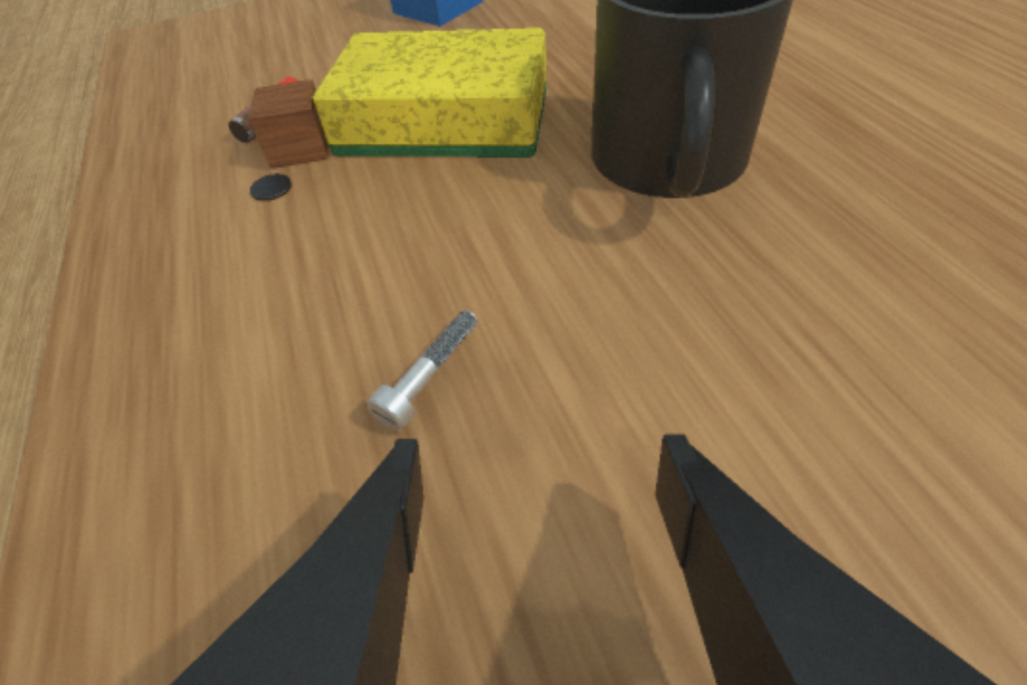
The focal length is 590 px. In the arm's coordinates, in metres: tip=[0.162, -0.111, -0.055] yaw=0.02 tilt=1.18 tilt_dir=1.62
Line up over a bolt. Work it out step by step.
Bolt: pixel (399, 397)
Where the gripper would land if lowered vertically: (542, 513)
Error right in the image ≈ -0.043 m
Error up in the image ≈ 0.035 m
Image right, in the arm's axes = (cos(yaw), sin(yaw)) = (cos(0.02), sin(0.02)) = (1.000, 0.020)
Image up, in the arm's axes = (-sin(yaw), cos(yaw)) = (-0.020, 1.000)
Move = error right × image right + error up × image up = -0.043 × (1.000, 0.020) + 0.035 × (-0.020, 1.000) = (-0.044, 0.034) m
New position = tip + move = (0.162, -0.111) + (-0.044, 0.034) = (0.118, -0.077) m
Distance to move = √((-0.044)² + 0.034²) = 0.056 m
Lined up to begin with (within 0.02 m)? 0.056 ≥ 0.02, so no
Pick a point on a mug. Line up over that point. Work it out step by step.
Mug: pixel (672, 43)
Where the gripper would land if lowered vertically: (542, 513)
Error right in the image ≈ 0.059 m
Error up in the image ≈ 0.146 m
Image right, in the arm's axes = (cos(yaw), sin(yaw)) = (cos(0.02), sin(0.02)) = (1.000, 0.020)
Image up, in the arm's axes = (-sin(yaw), cos(yaw)) = (-0.020, 1.000)
Move = error right × image right + error up × image up = 0.059 × (1.000, 0.020) + 0.146 × (-0.020, 1.000) = (0.056, 0.147) m
New position = tip + move = (0.162, -0.111) + (0.056, 0.147) = (0.218, 0.036) m
Distance to move = √(0.056² + 0.147²) = 0.157 m
Lined up to begin with (within 0.02 m)? 0.157 ≥ 0.02, so no
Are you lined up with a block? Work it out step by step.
Block: pixel (289, 124)
Where the gripper would land if lowered vertically: (542, 513)
Error right in the image ≈ -0.111 m
Error up in the image ≈ 0.194 m
Image right, in the arm's axes = (cos(yaw), sin(yaw)) = (cos(0.02), sin(0.02)) = (1.000, 0.020)
Image up, in the arm's axes = (-sin(yaw), cos(yaw)) = (-0.020, 1.000)
Move = error right × image right + error up × image up = -0.111 × (1.000, 0.020) + 0.194 × (-0.020, 1.000) = (-0.115, 0.192) m
New position = tip + move = (0.162, -0.111) + (-0.115, 0.192) = (0.047, 0.081) m
Distance to move = √((-0.115)² + 0.192²) = 0.224 m
Lined up (within 0.02 m)? 0.224 ≥ 0.02, so no
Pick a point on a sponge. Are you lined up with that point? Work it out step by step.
Sponge: pixel (437, 95)
Where the gripper would land if lowered vertically: (542, 513)
Error right in the image ≈ -0.036 m
Error up in the image ≈ 0.191 m
Image right, in the arm's axes = (cos(yaw), sin(yaw)) = (cos(0.02), sin(0.02)) = (1.000, 0.020)
Image up, in the arm's axes = (-sin(yaw), cos(yaw)) = (-0.020, 1.000)
Move = error right × image right + error up × image up = -0.036 × (1.000, 0.020) + 0.191 × (-0.020, 1.000) = (-0.040, 0.190) m
New position = tip + move = (0.162, -0.111) + (-0.040, 0.190) = (0.122, 0.079) m
Distance to move = √((-0.040)² + 0.190²) = 0.194 m
Lined up (within 0.02 m)? 0.194 ≥ 0.02, so no
